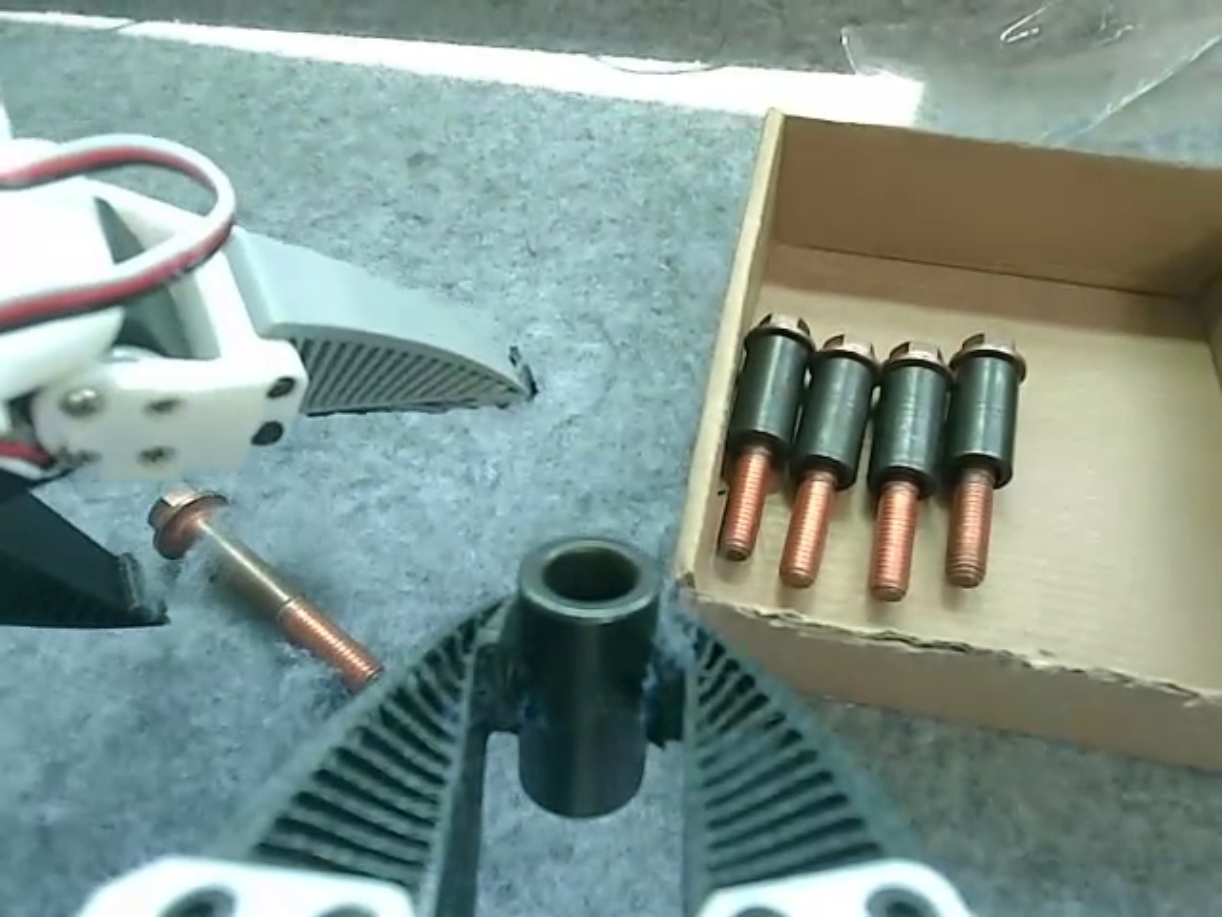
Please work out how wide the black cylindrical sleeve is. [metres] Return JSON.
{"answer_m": 0.017}
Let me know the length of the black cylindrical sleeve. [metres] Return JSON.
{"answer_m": 0.042}
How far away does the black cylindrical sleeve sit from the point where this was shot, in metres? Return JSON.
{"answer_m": 0.112}
